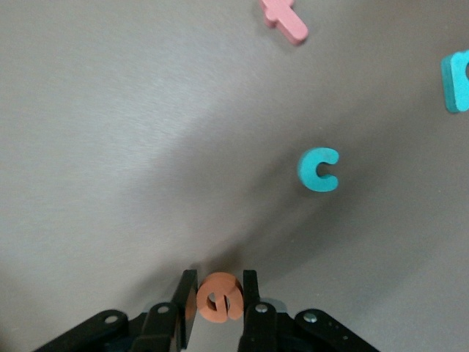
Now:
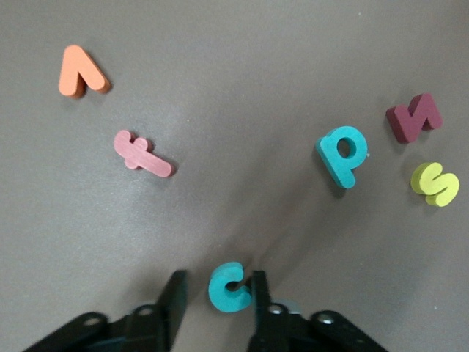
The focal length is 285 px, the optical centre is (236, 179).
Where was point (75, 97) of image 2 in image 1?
out of view
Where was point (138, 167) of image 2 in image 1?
[271, 25]
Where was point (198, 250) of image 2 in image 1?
[299, 125]
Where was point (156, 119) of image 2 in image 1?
out of view
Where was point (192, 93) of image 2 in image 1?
out of view
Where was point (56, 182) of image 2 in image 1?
[190, 12]
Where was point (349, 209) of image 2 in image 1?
[449, 135]
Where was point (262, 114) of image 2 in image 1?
[404, 12]
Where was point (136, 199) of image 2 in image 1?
[259, 55]
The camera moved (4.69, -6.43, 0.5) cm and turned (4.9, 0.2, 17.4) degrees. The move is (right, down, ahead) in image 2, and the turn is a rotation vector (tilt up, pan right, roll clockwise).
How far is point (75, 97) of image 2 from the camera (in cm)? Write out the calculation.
Same point in image 1: out of view, so can't triangulate
Estimated depth ≈ 14.6 cm
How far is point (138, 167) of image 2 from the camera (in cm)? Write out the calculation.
Same point in image 1: (271, 25)
Lens distortion: small
Corrected for the turn = (271, 25) rotated by (-4.9, -0.2, -17.4) degrees = (226, 52)
Disparity in y = 52 - 167 = -115 px
Pixels from centre = 52 - 179 = -127 px
Depth = (focal length × move down - pixels from centre × move ahead) / disparity = (285 × (-6.43) - (-127) × 0.5) / (-115) = (-1832.55 - (-63.5)) / (-115) = -1769.05 / (-115) = 15.4 cm
